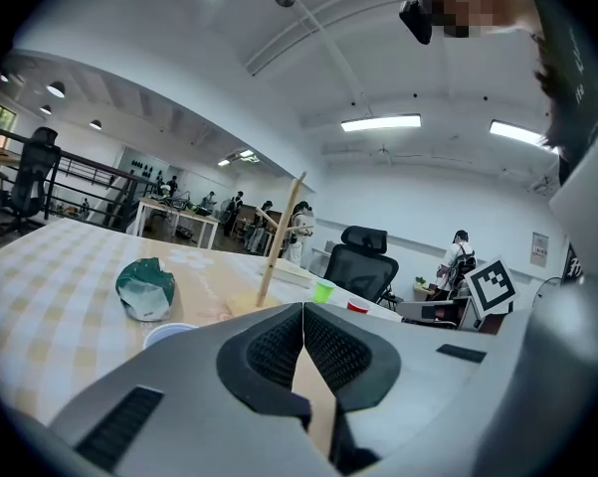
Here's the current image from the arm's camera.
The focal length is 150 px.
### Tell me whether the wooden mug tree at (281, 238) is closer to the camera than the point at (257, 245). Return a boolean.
True

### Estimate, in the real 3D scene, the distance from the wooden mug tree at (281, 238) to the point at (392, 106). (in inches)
Around 126.0 in

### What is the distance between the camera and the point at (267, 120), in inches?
Around 97.8 in

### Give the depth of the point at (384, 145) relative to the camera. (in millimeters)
Around 2673 mm

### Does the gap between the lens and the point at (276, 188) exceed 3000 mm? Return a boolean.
True

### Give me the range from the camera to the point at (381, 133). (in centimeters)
Around 249.4 cm

